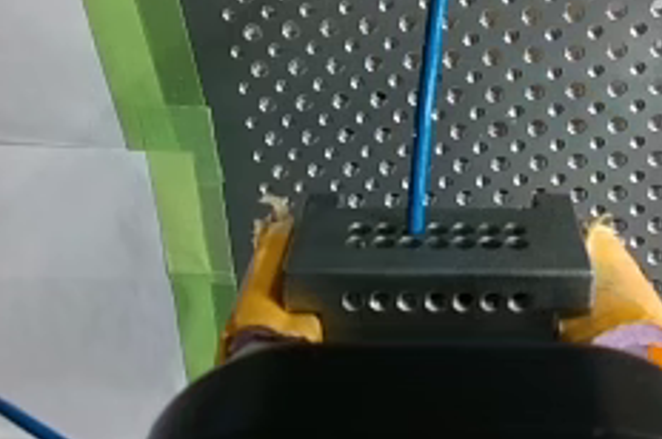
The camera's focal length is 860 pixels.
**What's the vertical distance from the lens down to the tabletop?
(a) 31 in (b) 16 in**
b

